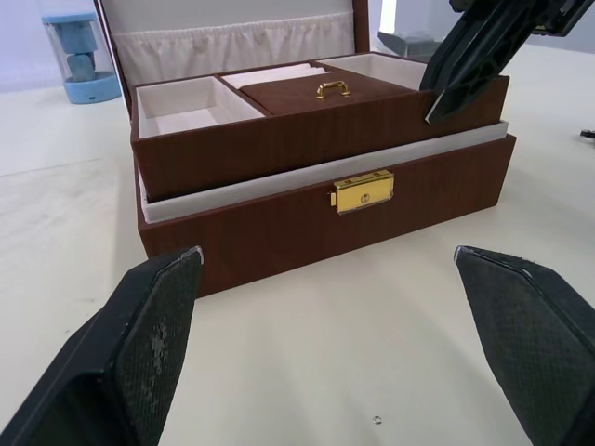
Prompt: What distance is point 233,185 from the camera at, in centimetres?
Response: Roughly 17.4 centimetres.

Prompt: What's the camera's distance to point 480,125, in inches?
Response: It's roughly 8.7 inches from the lens.

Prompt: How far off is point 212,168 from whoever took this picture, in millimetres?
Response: 169 millimetres.

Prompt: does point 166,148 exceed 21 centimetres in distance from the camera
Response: nope

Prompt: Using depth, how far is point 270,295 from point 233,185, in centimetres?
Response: Straight line: 6.1 centimetres.

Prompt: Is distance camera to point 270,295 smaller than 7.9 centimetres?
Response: nope

